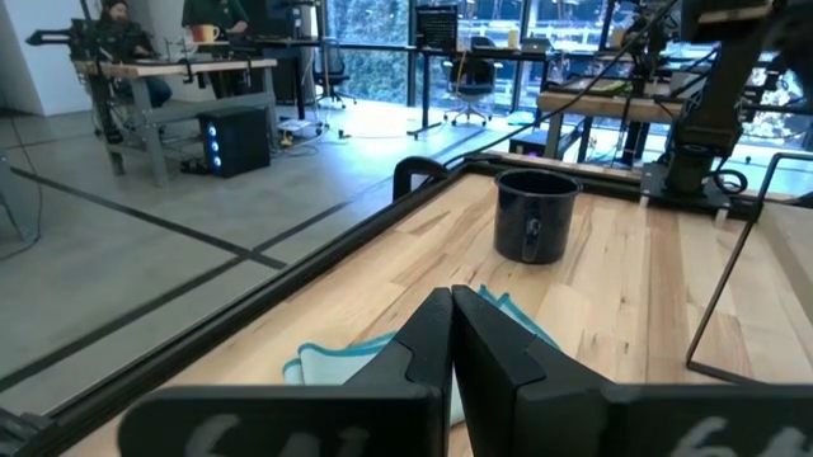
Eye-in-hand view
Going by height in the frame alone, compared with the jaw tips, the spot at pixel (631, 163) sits higher.
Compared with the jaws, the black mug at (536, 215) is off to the right.
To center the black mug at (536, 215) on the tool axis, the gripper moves 132 mm to the right and 86 mm down.
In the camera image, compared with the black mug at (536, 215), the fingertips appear lower.
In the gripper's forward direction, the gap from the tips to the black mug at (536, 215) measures 350 mm.
